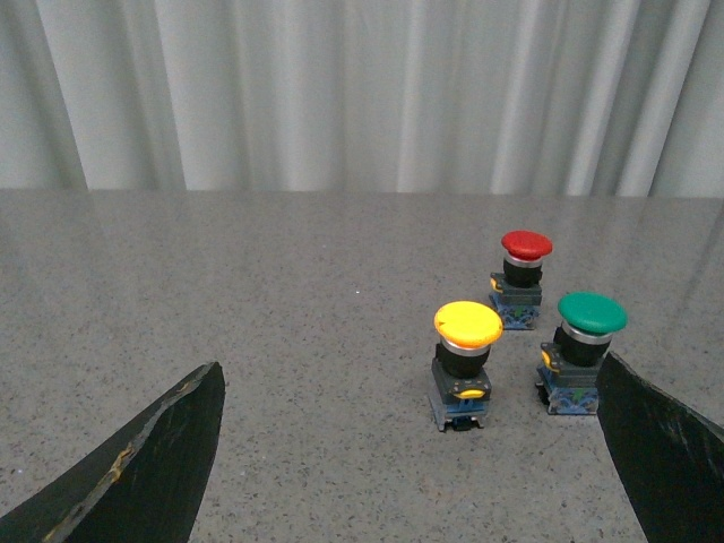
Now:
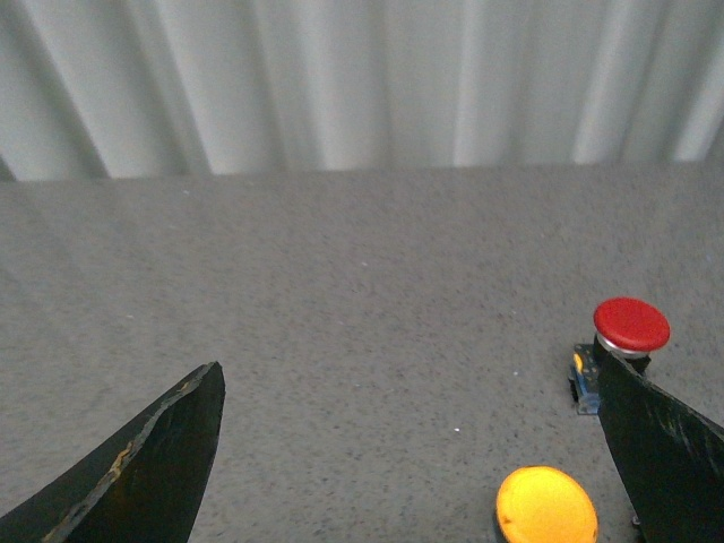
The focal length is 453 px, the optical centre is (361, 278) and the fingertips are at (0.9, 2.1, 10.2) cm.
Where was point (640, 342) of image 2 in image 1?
[535, 252]
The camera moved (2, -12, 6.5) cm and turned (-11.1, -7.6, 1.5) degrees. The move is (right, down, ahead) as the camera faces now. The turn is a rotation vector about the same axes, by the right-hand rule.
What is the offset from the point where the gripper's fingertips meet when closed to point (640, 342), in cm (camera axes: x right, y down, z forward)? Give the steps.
Same point in image 1: (535, 252)
Lens distortion: small
With the camera's turn undone = (535, 252) rotated by (11.1, 7.6, -1.5) degrees = (613, 151)
Disparity in y = 151 - 342 = -191 px
Pixels from centre = 151 - 278 = -127 px
Depth = (focal length × move down - pixels from centre × move ahead) / disparity = (453 × (-12) - (-127) × 6.5) / (-191) = (-5436 - (-825.5)) / (-191) = -4610.5 / (-191) = 24.1 cm
Right of the camera ≈ 15.0 cm
Down from the camera ≈ 3.4 cm
From the fingertips = (right, down, depth) - fingertips = (15.0, 3.4, 24.1) - (0.9, 2.1, 10.2) = (14.1, 1.3, 13.9) cm
Between the fingers? no
